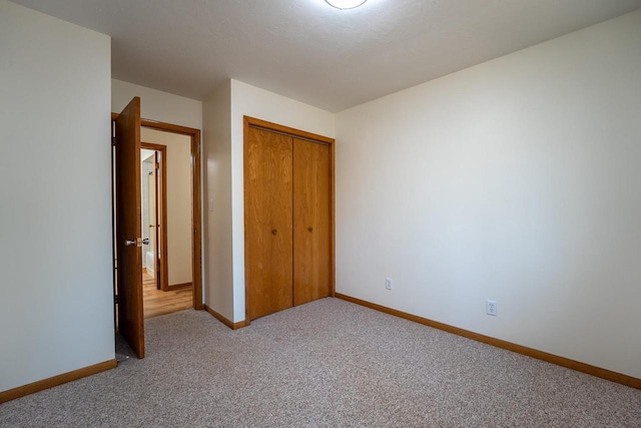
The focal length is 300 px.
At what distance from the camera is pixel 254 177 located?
3.10 m

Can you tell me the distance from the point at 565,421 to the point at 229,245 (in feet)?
8.93

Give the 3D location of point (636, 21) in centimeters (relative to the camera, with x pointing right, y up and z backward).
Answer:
(201, 123, -188)

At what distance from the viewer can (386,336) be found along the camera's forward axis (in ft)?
8.82

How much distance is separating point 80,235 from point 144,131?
8.55 feet

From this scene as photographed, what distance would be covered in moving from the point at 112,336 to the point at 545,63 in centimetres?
380

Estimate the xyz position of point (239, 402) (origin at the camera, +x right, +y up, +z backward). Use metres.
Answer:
(-0.48, -1.13, -1.77)

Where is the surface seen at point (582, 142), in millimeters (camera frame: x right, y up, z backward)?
(1848, 502, -2084)

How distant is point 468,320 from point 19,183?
11.5 feet

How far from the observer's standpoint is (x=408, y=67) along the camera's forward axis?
102 inches

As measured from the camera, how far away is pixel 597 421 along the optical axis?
1.62 metres

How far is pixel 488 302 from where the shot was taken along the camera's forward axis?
2.55 meters

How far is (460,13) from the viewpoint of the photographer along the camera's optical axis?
1.88 m

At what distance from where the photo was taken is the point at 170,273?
4.34 m

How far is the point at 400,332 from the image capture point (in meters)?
2.78

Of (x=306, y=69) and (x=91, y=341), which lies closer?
(x=91, y=341)

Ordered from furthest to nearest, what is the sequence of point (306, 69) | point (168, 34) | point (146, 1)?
1. point (306, 69)
2. point (168, 34)
3. point (146, 1)

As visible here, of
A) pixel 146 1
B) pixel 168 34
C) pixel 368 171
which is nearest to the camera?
pixel 146 1

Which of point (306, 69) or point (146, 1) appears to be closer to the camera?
point (146, 1)

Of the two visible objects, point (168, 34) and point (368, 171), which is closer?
point (168, 34)

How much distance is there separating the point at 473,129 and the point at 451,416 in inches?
86.4

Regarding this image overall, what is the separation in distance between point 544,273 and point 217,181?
9.90ft

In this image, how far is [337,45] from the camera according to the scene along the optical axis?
2.25 metres
